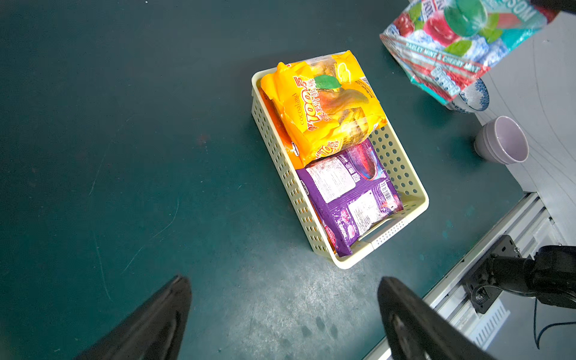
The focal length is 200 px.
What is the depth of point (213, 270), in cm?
29.6
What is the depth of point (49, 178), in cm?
26.6
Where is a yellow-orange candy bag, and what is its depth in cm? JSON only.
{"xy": [321, 93], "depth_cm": 28.7}
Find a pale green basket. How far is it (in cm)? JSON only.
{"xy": [387, 144], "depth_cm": 36.9}
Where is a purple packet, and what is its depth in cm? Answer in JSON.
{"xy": [349, 186], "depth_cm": 30.6}
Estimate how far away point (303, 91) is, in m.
0.28
